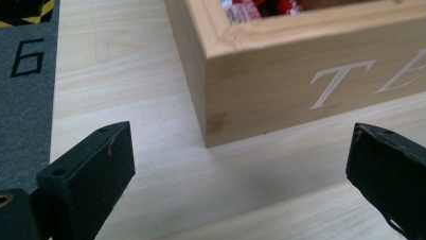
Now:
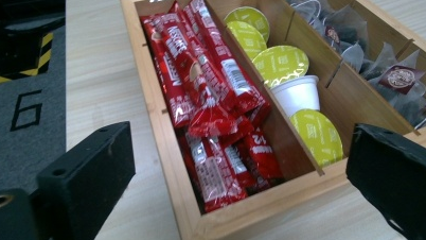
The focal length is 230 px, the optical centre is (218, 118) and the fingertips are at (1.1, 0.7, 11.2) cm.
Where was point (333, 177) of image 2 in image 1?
[415, 7]
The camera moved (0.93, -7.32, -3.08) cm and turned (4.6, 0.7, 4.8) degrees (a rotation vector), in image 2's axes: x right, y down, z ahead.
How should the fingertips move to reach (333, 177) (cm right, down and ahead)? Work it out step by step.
Same point in image 1: (415, 7)
Lens distortion: small
With the camera's turn undone = (415, 7) rotated by (-4.6, -0.7, -4.8) degrees = (394, 15)
Parallax in y = 15 - 177 = -162 px
Pixels from centre = 15 - 118 = -103 px
Depth = (focal length × move down - pixels from centre × move ahead) / parallax = (230 × (-7.32) - (-103) × (-3.08)) / (-162) = (-1683.6 - 317.24) / (-162) = -2000.84 / (-162) = 12.4 cm
Right of the camera = (x - centre x) × depth / focal length = (333 - 218) × 12.4 / 230 = 6.2 cm
Down from the camera = (y - centre y) × depth / focal length = (177 - 118) × 12.4 / 230 = 3.2 cm
Offset = (right, down, depth) - fingertips = (6.2, 3.2, 12.4) - (1.1, 0.7, 11.2) = (5.1, 2.5, 1.2) cm
Between the fingers? no
